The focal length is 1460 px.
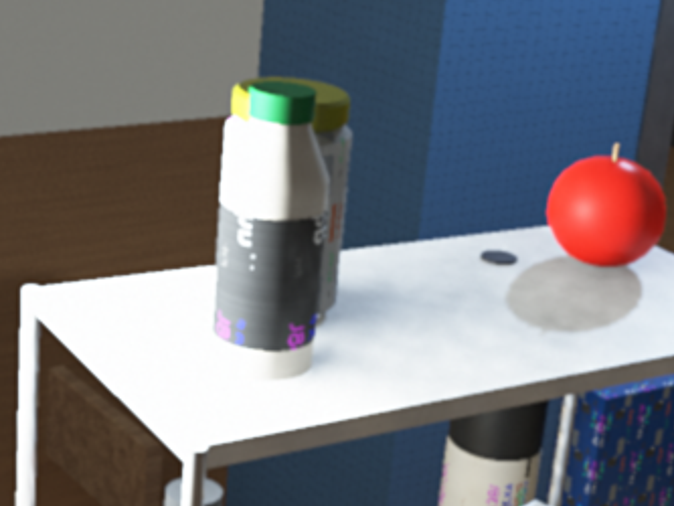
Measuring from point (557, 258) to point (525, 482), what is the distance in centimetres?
49.7

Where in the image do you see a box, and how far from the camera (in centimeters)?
(640,466), 141.1 centimeters

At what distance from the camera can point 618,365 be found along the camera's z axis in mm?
735

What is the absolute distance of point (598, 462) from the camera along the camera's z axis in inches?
54.11

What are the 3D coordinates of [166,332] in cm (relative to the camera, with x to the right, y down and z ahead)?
(-8.4, 3.9, 72.1)

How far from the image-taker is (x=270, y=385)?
67.4 centimetres

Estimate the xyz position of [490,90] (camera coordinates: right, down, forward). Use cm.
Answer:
(25.7, -27.2, 242.6)

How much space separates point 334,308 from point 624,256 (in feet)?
0.623

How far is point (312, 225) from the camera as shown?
661mm

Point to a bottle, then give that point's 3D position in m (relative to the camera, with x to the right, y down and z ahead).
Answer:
[270, 239], at (-0.030, -0.006, 0.655)

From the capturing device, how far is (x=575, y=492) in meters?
1.401

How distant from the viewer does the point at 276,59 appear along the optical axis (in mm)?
2695

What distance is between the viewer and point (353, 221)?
257.2cm

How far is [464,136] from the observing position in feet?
7.951
